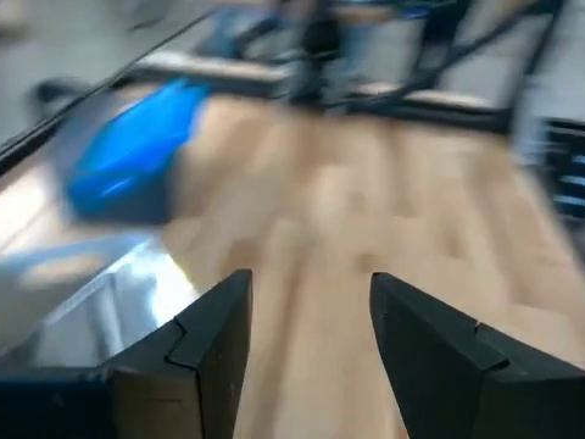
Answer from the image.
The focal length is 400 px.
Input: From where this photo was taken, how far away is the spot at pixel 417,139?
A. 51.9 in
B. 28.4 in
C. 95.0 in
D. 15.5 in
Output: B.
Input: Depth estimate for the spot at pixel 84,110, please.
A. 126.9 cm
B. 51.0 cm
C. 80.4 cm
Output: B.
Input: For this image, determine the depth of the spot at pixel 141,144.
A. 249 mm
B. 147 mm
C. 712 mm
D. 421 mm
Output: D.
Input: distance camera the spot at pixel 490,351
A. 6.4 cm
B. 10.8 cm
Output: A.
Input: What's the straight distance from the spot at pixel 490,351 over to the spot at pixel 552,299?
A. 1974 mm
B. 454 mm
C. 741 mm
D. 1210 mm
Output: B.
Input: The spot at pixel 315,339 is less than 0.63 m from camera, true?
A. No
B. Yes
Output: B.
